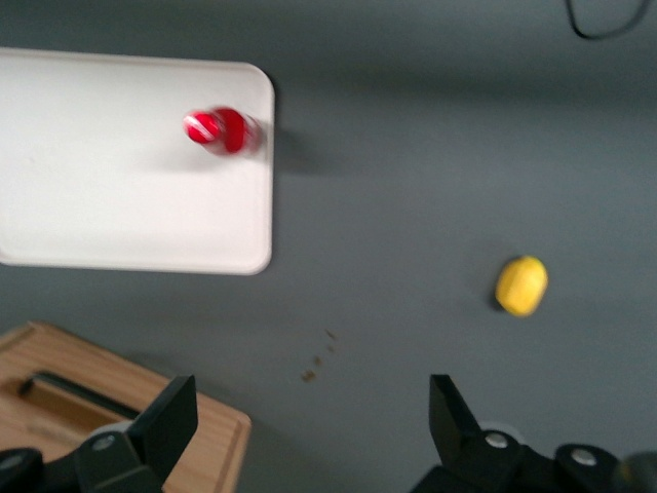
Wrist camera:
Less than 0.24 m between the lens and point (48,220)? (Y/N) N
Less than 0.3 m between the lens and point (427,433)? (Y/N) N
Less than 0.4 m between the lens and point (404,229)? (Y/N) N
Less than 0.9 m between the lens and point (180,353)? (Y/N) Y
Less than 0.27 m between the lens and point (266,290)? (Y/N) N
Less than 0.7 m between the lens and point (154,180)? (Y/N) Y
